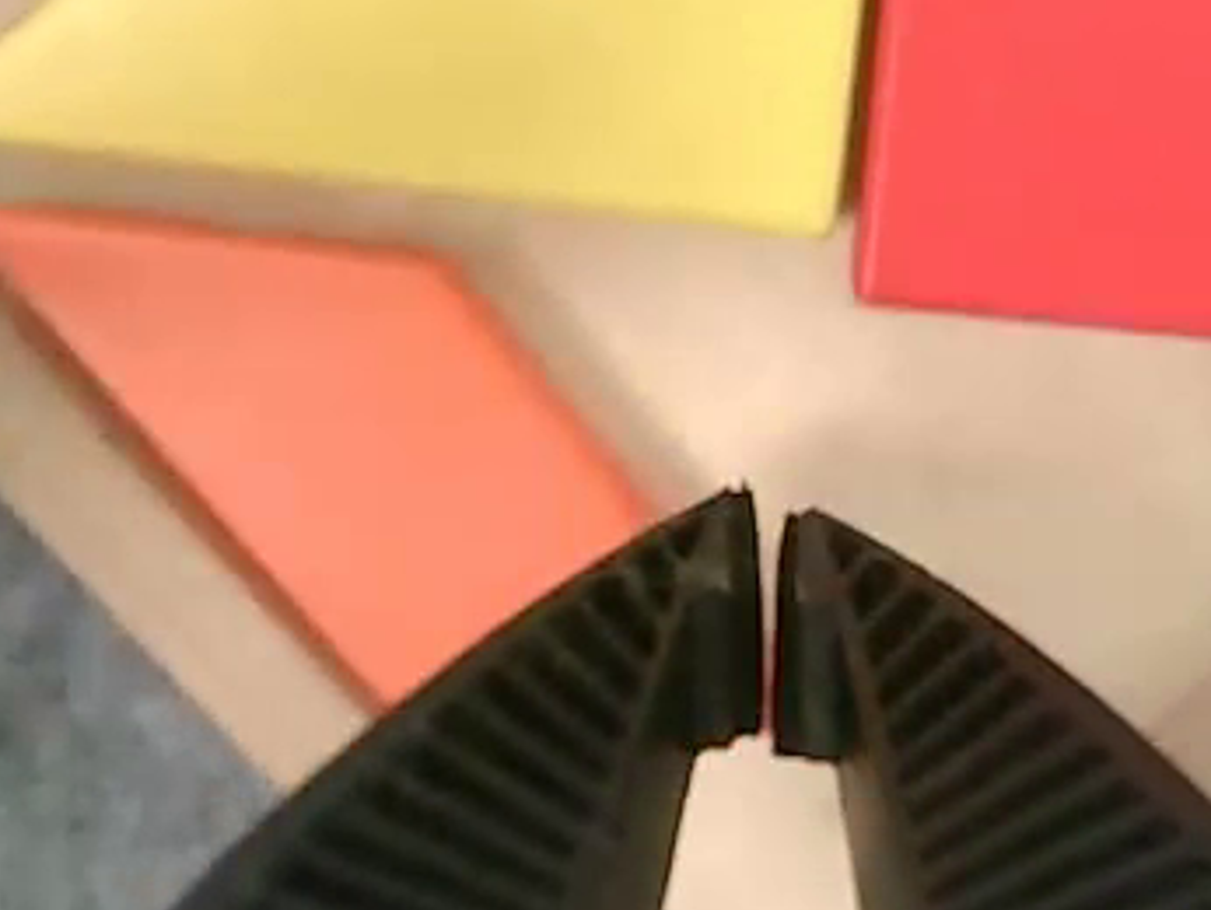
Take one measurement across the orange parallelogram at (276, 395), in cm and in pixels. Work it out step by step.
Real span: about 2.6 cm
Opposite edges: (180, 479), (431, 261)
Apparent span = sqrt((431 - 180)^2 + (479 - 261)^2) = 332 px
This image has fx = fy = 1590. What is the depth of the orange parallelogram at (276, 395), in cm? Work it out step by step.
Distance = focal length * real span / apparent span = 1590 * 2.6 / 332 = 12.5 cm
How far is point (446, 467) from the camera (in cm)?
12.7
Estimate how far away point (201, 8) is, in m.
0.118
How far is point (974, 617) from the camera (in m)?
0.108
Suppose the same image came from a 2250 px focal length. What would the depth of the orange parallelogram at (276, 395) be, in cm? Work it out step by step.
Distance = focal length * real span / apparent span = 2250 * 2.6 / 332 = 17.6 cm
